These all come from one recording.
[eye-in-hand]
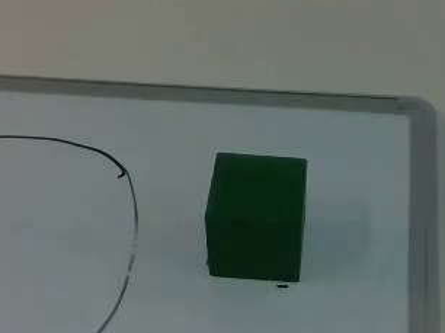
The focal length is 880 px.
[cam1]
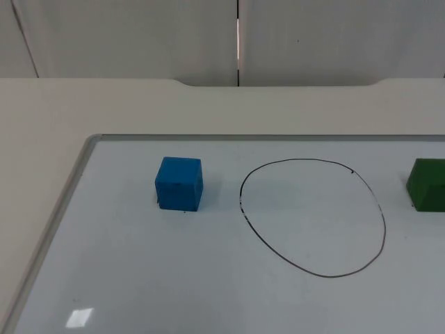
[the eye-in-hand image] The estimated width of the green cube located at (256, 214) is 51 millimetres.
